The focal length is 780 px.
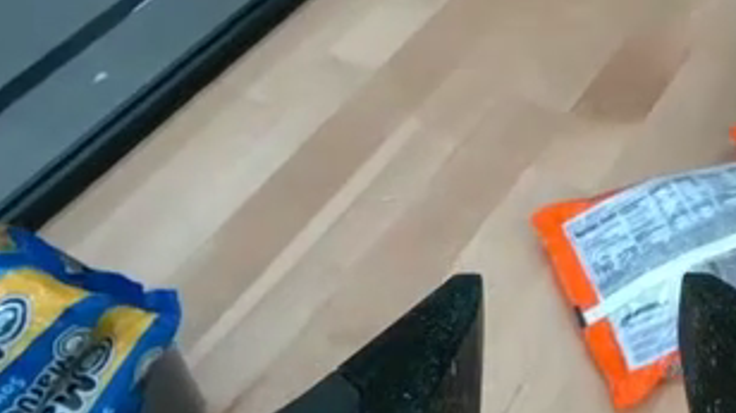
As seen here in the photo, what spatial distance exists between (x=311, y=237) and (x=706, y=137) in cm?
26.4

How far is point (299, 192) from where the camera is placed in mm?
517

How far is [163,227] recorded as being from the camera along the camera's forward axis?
51.9cm

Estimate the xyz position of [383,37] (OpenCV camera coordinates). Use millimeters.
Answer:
(13, -129, 592)

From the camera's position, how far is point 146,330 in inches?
13.86

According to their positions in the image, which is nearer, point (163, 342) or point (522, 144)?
point (163, 342)

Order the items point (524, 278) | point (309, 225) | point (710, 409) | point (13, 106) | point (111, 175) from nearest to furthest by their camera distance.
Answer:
1. point (710, 409)
2. point (524, 278)
3. point (309, 225)
4. point (111, 175)
5. point (13, 106)

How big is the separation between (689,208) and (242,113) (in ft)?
1.036

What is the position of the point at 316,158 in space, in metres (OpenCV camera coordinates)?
(-0.032, -0.032, 0.531)

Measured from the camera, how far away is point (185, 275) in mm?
493

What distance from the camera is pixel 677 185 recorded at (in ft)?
1.383

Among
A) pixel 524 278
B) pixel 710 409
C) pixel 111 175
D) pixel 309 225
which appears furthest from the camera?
pixel 111 175

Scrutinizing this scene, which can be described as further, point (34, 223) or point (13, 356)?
point (34, 223)

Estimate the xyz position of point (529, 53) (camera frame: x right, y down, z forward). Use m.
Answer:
(0.119, -0.113, 0.556)

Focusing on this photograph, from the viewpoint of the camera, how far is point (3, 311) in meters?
0.330

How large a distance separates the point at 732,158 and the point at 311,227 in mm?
273

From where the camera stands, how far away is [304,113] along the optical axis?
1.831 feet

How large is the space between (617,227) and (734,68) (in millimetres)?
185

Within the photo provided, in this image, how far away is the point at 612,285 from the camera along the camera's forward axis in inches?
16.15

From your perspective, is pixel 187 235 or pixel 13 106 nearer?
pixel 187 235

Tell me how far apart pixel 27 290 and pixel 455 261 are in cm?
22.5

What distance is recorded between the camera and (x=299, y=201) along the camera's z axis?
1.677 feet

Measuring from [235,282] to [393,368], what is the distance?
41.5 centimetres
